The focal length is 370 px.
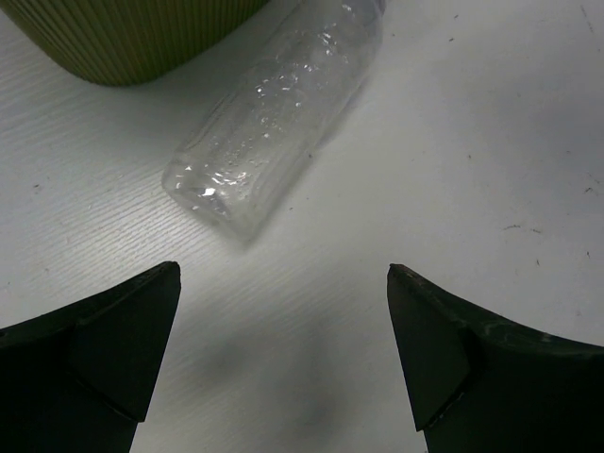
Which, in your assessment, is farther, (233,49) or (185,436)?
(233,49)

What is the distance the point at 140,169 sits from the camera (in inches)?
9.55

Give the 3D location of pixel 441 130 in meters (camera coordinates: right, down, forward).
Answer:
(0.115, -0.078, 0.291)

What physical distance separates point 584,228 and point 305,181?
0.804 ft

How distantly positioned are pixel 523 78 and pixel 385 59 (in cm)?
12.6

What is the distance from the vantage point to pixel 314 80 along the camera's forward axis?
10.75 inches

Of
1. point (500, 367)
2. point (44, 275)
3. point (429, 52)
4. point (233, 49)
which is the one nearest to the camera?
point (500, 367)

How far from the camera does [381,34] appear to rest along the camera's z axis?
288mm

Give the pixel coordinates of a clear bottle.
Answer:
(274, 113)

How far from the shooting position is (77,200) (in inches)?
9.20

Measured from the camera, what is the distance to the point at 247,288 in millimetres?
250

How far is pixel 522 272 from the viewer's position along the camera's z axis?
0.967ft

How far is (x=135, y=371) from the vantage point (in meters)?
0.110

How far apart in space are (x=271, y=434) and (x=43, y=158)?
0.232 meters

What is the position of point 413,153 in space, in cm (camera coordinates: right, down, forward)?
(9.1, -5.9, 28.4)

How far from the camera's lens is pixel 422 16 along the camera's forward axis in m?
0.297

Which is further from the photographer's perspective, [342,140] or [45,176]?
[342,140]

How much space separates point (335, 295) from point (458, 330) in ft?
0.592
